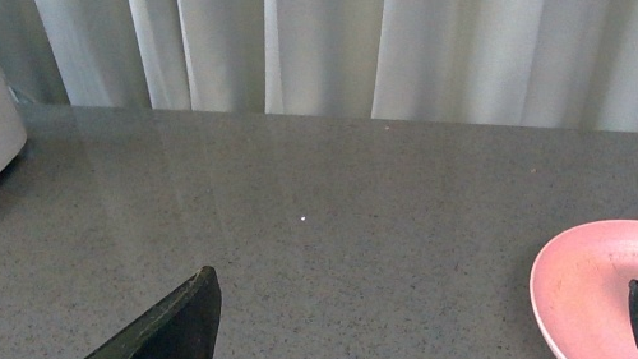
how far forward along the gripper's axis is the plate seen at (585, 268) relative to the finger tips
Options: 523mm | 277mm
277mm

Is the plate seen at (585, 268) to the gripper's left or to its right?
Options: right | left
right

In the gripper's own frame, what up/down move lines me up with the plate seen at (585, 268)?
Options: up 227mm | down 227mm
down 227mm

